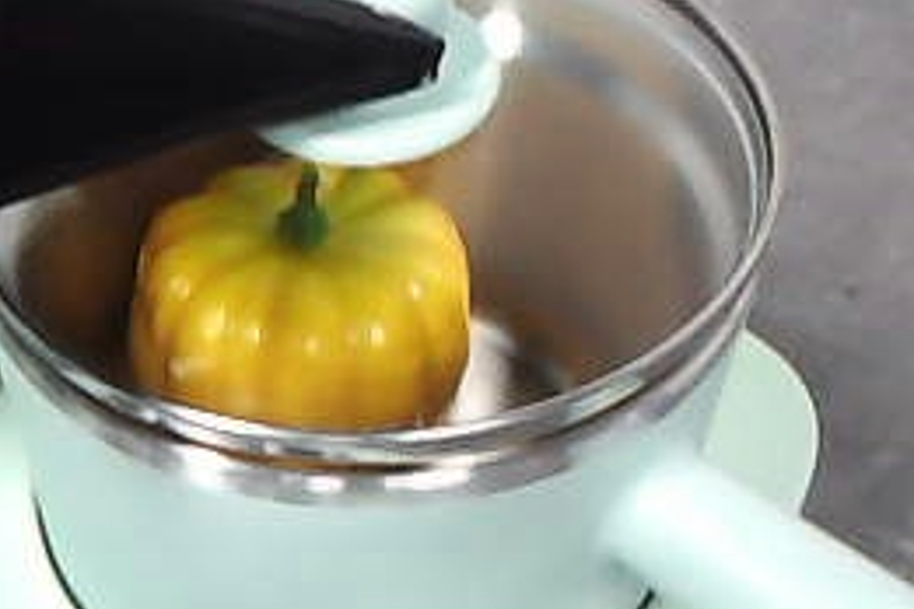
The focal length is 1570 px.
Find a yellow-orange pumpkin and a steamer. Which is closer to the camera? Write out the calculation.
Yellow-orange pumpkin: pixel (302, 299), depth ≈ 34.4 cm
Steamer: pixel (372, 603), depth ≈ 29.2 cm
Depths: 29.2 < 34.4
Closer: steamer
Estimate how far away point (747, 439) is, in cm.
38.8
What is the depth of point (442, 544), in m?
0.278
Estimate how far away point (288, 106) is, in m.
0.266
